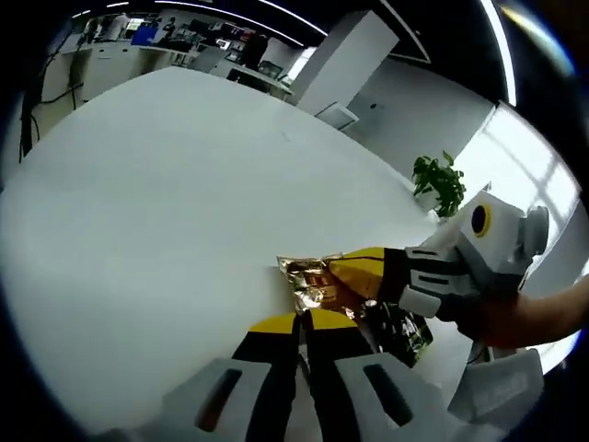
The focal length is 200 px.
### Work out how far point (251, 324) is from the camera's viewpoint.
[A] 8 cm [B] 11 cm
B

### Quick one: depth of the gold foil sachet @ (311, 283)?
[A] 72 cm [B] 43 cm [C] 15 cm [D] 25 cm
C

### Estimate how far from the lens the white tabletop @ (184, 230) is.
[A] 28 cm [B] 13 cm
B

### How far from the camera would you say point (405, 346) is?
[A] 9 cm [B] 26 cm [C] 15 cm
C

